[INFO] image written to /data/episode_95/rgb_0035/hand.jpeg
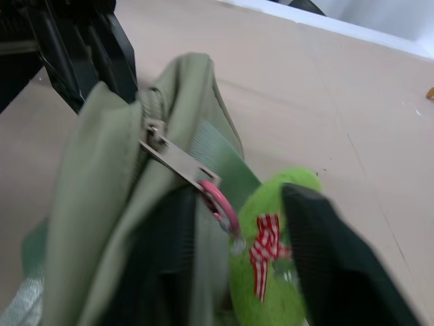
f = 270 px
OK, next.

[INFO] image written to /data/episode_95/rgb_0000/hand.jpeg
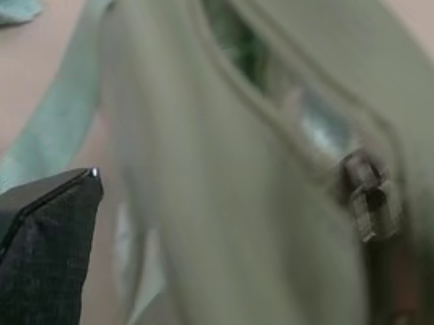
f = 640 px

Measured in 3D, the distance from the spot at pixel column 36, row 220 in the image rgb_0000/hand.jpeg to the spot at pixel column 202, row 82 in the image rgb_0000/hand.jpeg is 8.8 cm.
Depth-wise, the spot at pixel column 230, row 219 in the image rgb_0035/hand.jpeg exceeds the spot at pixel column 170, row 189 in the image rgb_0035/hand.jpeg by 2.3 cm.
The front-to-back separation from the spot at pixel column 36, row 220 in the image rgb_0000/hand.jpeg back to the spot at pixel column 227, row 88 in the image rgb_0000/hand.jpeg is 8.1 cm.
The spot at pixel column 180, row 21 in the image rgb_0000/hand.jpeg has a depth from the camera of 17.8 cm.
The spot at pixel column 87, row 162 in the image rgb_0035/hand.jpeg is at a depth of 8.1 cm.
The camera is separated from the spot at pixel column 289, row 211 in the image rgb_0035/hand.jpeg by 8.7 cm.
